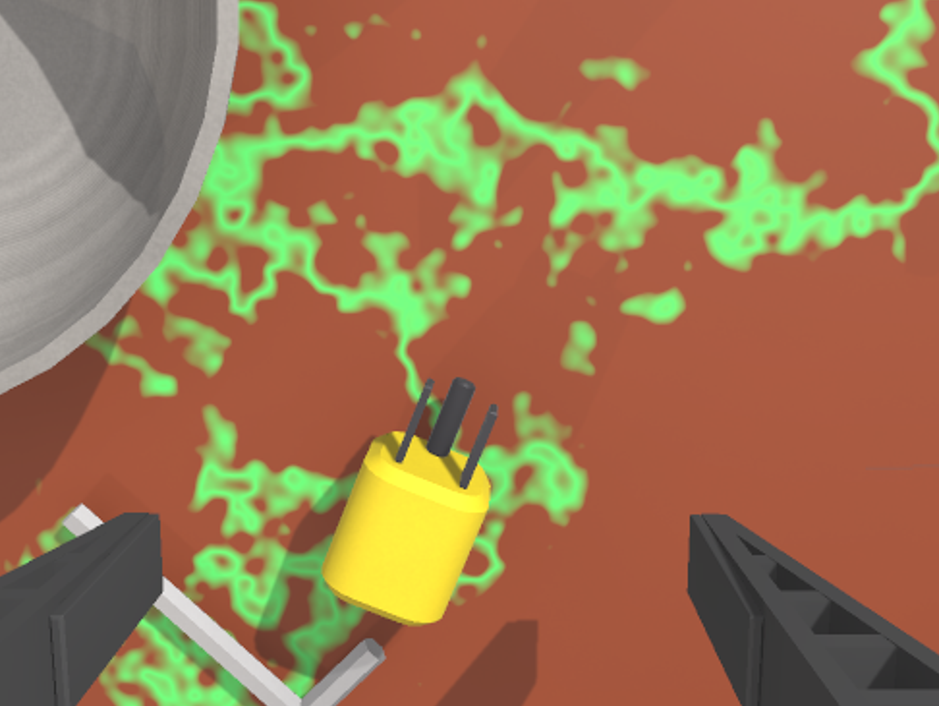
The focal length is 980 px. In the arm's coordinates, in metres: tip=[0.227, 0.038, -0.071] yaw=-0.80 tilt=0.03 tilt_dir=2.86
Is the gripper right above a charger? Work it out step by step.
Charger: pixel (412, 517)
Where the gripper would land: (431, 526)
Gap right in the image ~ -0.004 m
Gap up in the image ~ 0.002 m
Image right, in the arm's axes = (cos(yaw), sin(yaw)) = (cos(-0.80), sin(-0.80)) = (0.697, -0.717)
Image up, in the arm's axes = (-sin(yaw), cos(yaw)) = (0.717, 0.697)
Move = gap right * image right + gap up * image up = -0.004 * (0.697, -0.717) + 0.002 * (0.717, 0.697) = (-0.001, 0.004) m
Goal = tip + move = (0.227, 0.038) + (-0.001, 0.004) = (0.226, 0.042) m
Distance to move = sqrt((-0.001)**2 + 0.004**2) = 0.004 m
Lined up (within 0.02 m)? 0.004 < 0.02, so yes
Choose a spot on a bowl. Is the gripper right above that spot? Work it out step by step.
Bowl: pixel (33, 109)
Where the gripper would land: (431, 526)
Gap right in the image ~ -0.077 m
Gap up in the image ~ 0.074 m
Image right, in the arm's axes = (cos(yaw), sin(yaw)) = (cos(-0.80), sin(-0.80)) = (0.697, -0.717)
Image up, in the arm's axes = (-sin(yaw), cos(yaw)) = (0.717, 0.697)
Move = gap right * image right + gap up * image up = -0.077 * (0.697, -0.717) + 0.074 * (0.717, 0.697) = (-0.001, 0.107) m
Goal = tip + move = (0.227, 0.038) + (-0.001, 0.107) = (0.226, 0.145) m
Distance to move = sqrt((-0.001)**2 + 0.107**2) = 0.107 m
Lined up (within 0.02 m)? 0.107 >= 0.02, so no
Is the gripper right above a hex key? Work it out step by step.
Hex key: pixel (250, 668)
Where the gripper would land: (431, 526)
Gap right in the image ~ -0.040 m
Gap up in the image ~ -0.040 m
Image right, in the arm's axes = (cos(yaw), sin(yaw)) = (cos(-0.80), sin(-0.80)) = (0.697, -0.717)
Image up, in the arm's axes = (-sin(yaw), cos(yaw)) = (0.717, 0.697)
Move = gap right * image right + gap up * image up = -0.040 * (0.697, -0.717) + (-0.040) * (0.717, 0.697) = (-0.057, 0.001) m
Goal = tip + move = (0.227, 0.038) + (-0.057, 0.001) = (0.170, 0.039) m
Distance to move = sqrt((-0.057)**2 + 0.001**2) = 0.057 m
Lined up (within 0.02 m)? 0.057 >= 0.02, so no
